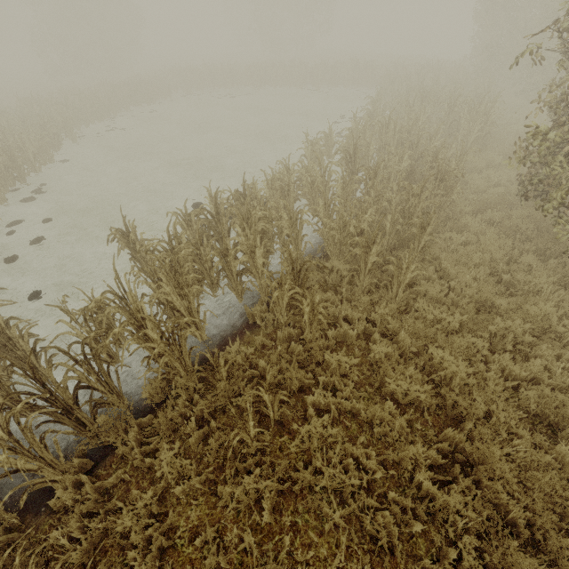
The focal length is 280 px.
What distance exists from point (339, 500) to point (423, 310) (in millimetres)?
3457

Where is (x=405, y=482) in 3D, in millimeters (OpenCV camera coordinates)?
(1618, 2637, 3793)

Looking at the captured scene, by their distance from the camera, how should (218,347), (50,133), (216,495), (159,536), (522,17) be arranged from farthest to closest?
1. (522,17)
2. (50,133)
3. (218,347)
4. (216,495)
5. (159,536)

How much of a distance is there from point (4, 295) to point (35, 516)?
636 cm

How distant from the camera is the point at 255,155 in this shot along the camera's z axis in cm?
1493

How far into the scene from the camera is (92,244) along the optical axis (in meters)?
9.38

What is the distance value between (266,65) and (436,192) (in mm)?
27528

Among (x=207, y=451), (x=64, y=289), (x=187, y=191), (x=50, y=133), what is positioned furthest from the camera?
(x=50, y=133)

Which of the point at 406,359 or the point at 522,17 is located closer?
the point at 406,359

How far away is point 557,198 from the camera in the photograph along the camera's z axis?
540 cm

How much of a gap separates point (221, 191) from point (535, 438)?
27.5 feet

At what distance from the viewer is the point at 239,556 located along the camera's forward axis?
3.35 metres

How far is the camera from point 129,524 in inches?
125

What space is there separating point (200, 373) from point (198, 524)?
1.76m

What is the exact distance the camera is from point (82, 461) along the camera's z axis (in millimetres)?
3988

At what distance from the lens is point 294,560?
3303 mm

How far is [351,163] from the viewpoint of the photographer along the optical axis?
924 centimetres

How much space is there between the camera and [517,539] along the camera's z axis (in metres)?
3.26

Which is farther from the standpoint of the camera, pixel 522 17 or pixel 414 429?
pixel 522 17

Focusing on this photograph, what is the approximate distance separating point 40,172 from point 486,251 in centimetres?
1815

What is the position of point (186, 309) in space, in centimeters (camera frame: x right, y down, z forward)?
(-179, 46, 518)

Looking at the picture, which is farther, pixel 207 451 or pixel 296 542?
pixel 207 451
